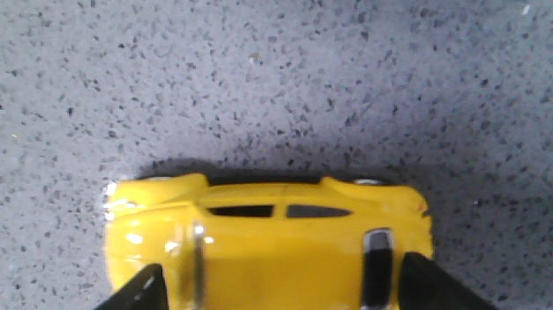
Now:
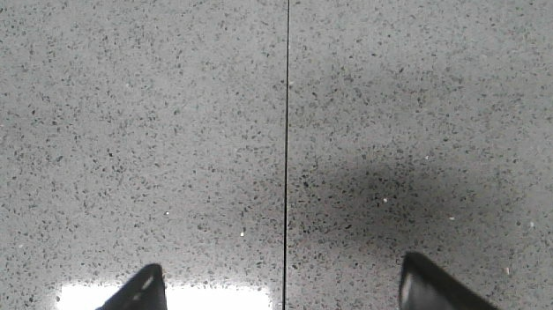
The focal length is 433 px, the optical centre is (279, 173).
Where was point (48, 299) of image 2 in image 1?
out of view
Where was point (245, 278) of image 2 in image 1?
out of view
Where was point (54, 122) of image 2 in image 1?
[111, 134]
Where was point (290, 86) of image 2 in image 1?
out of view
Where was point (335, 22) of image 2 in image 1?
out of view
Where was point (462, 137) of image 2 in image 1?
out of view
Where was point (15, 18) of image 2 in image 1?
out of view
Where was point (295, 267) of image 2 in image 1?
out of view
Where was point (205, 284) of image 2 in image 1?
out of view
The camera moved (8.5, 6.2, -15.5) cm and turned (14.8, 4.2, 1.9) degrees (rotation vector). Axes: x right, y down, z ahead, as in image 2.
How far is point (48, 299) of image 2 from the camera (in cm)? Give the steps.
Same point in image 1: out of view, so can't triangulate
Depth ≈ 28.8 cm
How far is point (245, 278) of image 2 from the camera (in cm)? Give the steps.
Same point in image 1: out of view, so can't triangulate
Depth ≈ 29.0 cm
